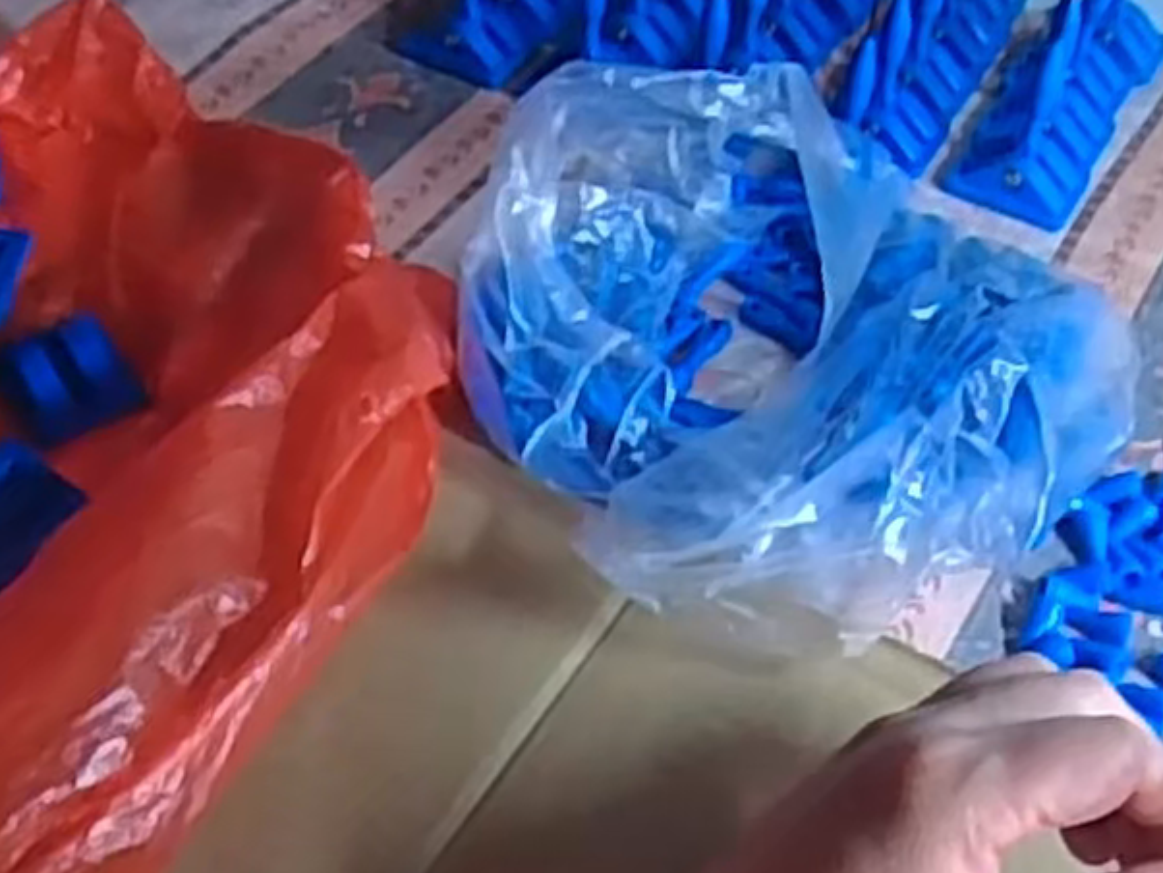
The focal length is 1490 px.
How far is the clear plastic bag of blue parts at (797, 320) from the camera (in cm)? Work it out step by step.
Edge pixels: (460, 353), (1138, 357)
Real size ≈ 19.4 cm
Size in pixels = √((1138 - 460)² + (357 - 353)²) = 678 px
Depth = focal length · real size / size in pixels = 1490 · 19.4 / 678 = 42.6 cm
